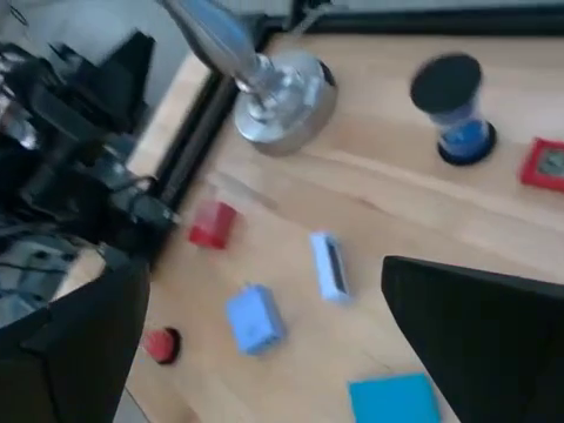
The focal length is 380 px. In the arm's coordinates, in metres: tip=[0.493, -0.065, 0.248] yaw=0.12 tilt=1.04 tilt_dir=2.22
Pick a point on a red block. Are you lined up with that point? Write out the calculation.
Red block: at (216, 213)
Spot straight below the gripper: (471, 356)
Offset right in the picture: about -0.229 m
Offset up in the picture: about 0.180 m
Picture right, in the arm's axes = (cos(yaw), sin(yaw)) = (cos(0.12), sin(0.12)) = (0.993, 0.120)
Picture up, in the arm's axes = (-sin(yaw), cos(yaw)) = (-0.120, 0.993)
Move = offset right * picture right + offset up * picture up = -0.229 * (0.993, 0.120) + 0.180 * (-0.120, 0.993) = (-0.249, 0.151) m
Goal = tip + move = (0.493, -0.065) + (-0.249, 0.151) = (0.244, 0.086) m
Distance to move = sqrt((-0.249)^2 + 0.151^2) = 0.291 m
Lined up (within 0.02 m)? 0.291 >= 0.02, so no
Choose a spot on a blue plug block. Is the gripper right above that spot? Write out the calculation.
Blue plug block: at (253, 315)
Spot straight below the gripper: (471, 356)
Offset right in the picture: about -0.178 m
Offset up in the picture: about 0.049 m
Picture right, in the arm's axes = (cos(yaw), sin(yaw)) = (cos(0.12), sin(0.12)) = (0.993, 0.120)
Picture up, in the arm's axes = (-sin(yaw), cos(yaw)) = (-0.120, 0.993)
Move = offset right * picture right + offset up * picture up = -0.178 * (0.993, 0.120) + 0.049 * (-0.120, 0.993) = (-0.183, 0.027) m
Goal = tip + move = (0.493, -0.065) + (-0.183, 0.027) = (0.310, -0.038) m
Distance to move = sqrt((-0.183)^2 + 0.027^2) = 0.185 m
Lined up (within 0.02 m)? 0.185 >= 0.02, so no
